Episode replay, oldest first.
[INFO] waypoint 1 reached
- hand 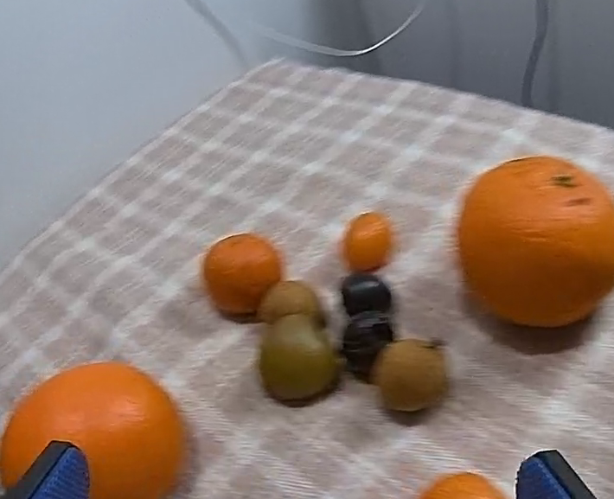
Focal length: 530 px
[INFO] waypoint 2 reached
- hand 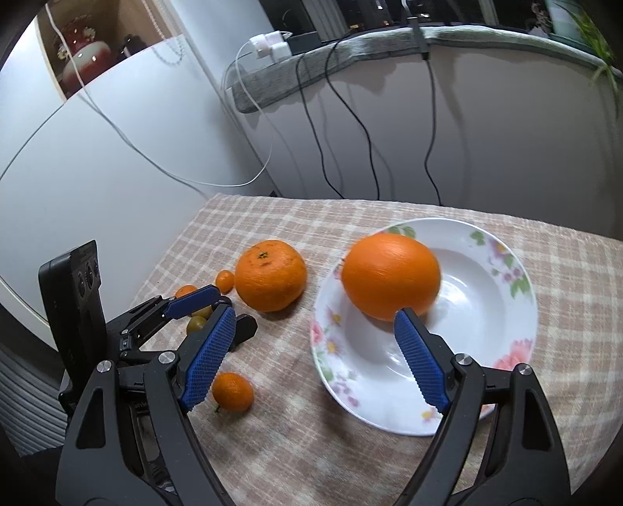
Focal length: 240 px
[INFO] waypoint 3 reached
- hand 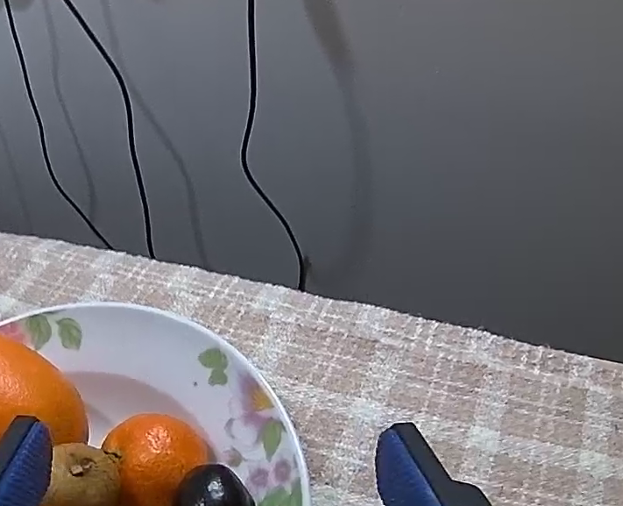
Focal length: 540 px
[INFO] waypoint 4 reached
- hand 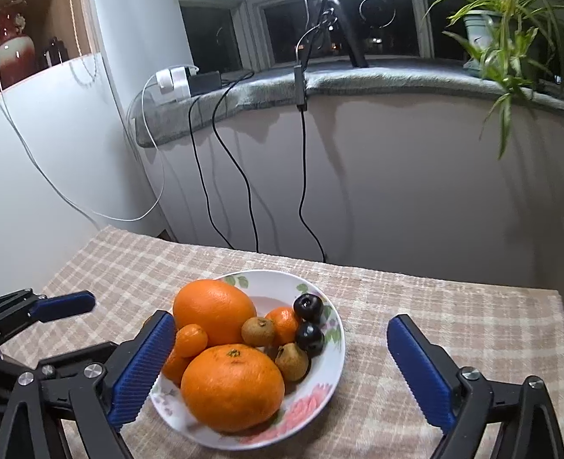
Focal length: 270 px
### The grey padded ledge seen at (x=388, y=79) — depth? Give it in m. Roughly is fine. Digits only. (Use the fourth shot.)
0.30

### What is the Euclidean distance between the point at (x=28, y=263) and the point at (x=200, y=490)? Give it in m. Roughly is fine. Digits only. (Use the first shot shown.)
0.23

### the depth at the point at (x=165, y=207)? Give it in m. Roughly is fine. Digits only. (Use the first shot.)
0.34

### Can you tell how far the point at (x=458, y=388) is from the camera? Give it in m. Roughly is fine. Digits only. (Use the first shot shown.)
0.20

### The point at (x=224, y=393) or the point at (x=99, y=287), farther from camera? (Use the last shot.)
point at (x=99, y=287)

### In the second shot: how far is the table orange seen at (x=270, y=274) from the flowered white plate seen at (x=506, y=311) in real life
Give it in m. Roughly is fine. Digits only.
0.20

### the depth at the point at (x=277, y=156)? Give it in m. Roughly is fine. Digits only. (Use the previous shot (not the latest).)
0.42

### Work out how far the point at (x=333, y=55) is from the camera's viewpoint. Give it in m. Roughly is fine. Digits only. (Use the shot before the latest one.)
0.35

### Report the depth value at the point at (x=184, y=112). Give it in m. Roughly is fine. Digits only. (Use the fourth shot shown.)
0.46

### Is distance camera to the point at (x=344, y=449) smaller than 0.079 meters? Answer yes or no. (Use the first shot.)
No

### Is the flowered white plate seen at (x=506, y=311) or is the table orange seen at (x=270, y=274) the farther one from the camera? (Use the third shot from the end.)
table orange

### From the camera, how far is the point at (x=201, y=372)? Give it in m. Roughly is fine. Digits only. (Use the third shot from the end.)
0.07

